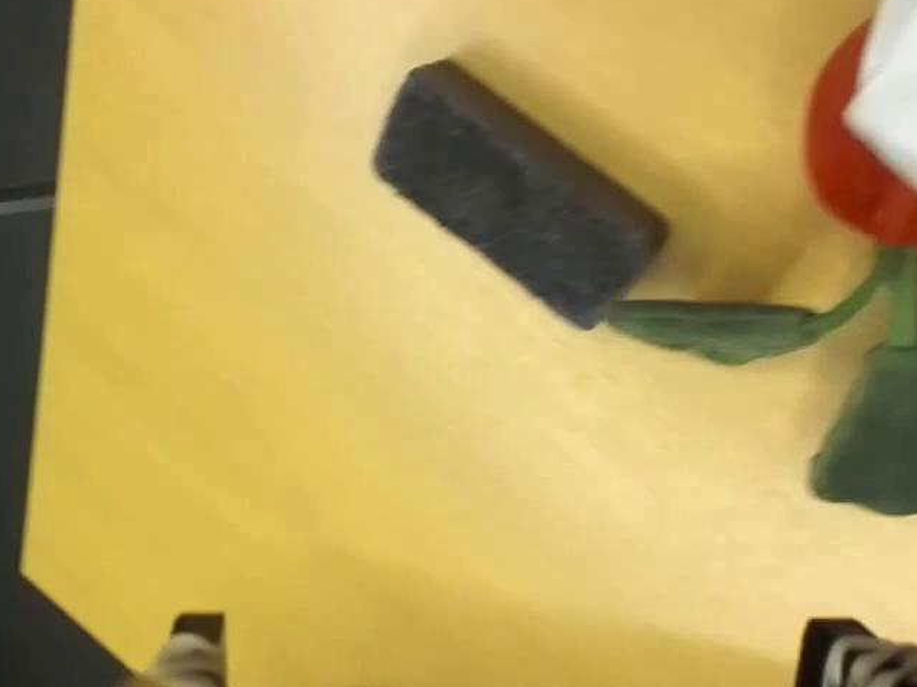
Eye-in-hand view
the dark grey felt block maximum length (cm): 12.5
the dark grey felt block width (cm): 5.4
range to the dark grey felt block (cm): 42.8
